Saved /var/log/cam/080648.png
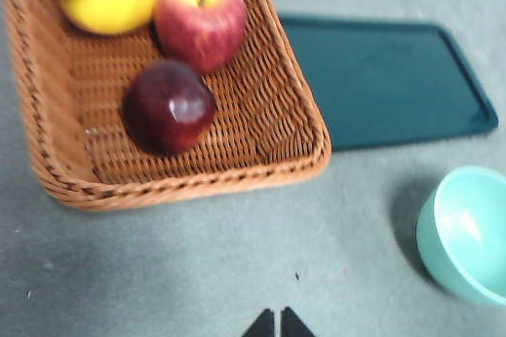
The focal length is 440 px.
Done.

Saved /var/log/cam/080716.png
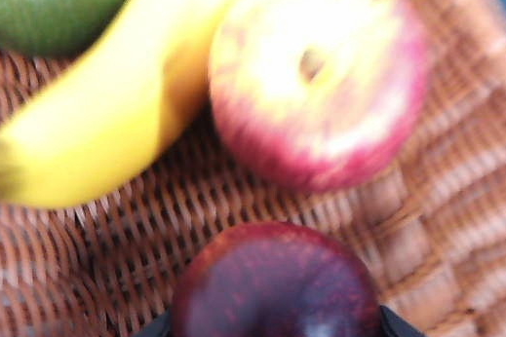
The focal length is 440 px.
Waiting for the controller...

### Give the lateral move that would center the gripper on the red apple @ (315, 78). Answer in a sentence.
The side offset from the fingertips to the red apple @ (315, 78) works out to 1.0 cm to the right.

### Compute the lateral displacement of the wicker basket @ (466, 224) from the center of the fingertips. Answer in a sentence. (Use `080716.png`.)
The left/right displacement of the wicker basket @ (466, 224) relative to the tool tip is 6.8 cm to the right.

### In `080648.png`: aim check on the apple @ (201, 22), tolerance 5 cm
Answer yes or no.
No.

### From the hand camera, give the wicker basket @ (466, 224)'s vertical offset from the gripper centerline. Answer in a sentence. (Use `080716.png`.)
In the gripper's frame, the wicker basket @ (466, 224) sits relative to its pointing line, up or down, at 1.0 cm up.

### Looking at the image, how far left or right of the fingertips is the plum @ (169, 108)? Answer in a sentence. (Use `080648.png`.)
The side-to-side move that centers the gripper on the plum @ (169, 108) is 7.2 cm to the left.

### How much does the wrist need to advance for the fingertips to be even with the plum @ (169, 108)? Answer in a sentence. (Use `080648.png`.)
The forward distance from the fingertips along the gripper's axis to the plum @ (169, 108) is 18.9 cm.

